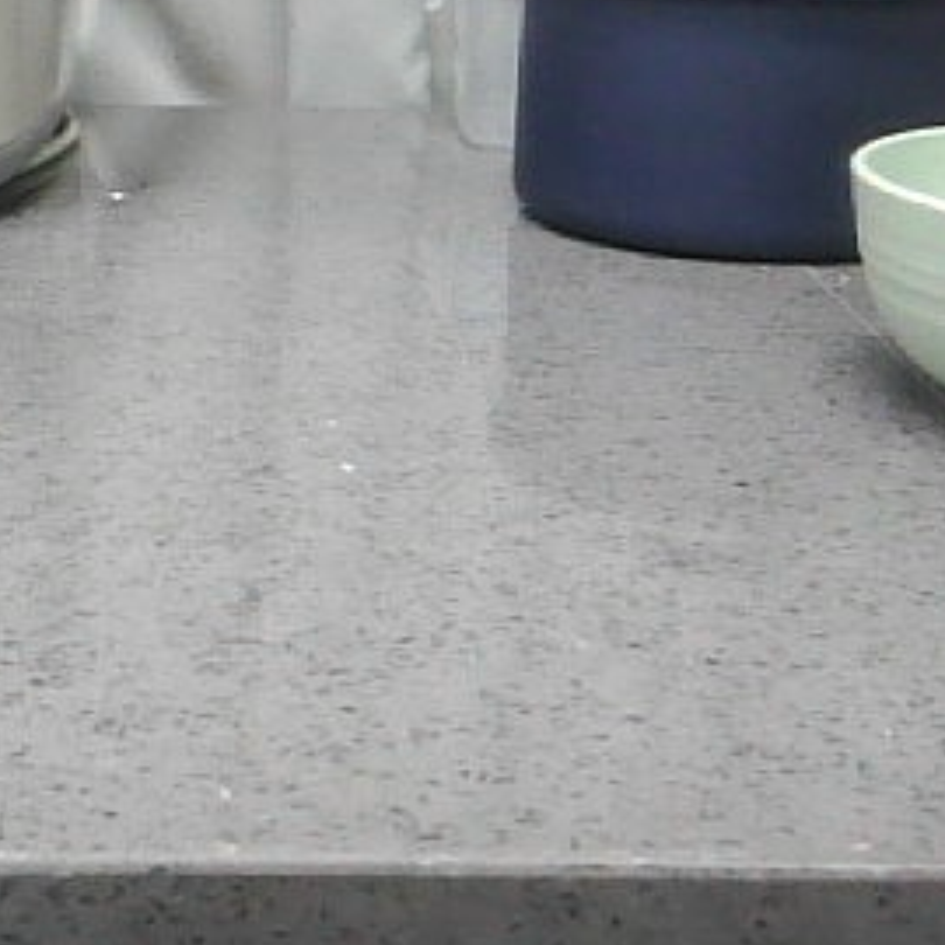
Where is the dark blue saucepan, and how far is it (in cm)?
(715, 78), 52.5 cm
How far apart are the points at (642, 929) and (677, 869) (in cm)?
1.1
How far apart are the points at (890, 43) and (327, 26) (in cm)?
34.9
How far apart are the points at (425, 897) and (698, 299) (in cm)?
34.7
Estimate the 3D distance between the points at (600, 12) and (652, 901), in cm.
37.2
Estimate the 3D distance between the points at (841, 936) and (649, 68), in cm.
35.7
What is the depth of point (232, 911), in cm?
24.7
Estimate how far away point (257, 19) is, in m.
0.85
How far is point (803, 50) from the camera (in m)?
0.52
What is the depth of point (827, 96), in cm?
52.4
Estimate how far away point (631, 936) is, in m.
0.25
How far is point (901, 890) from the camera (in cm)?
24.5
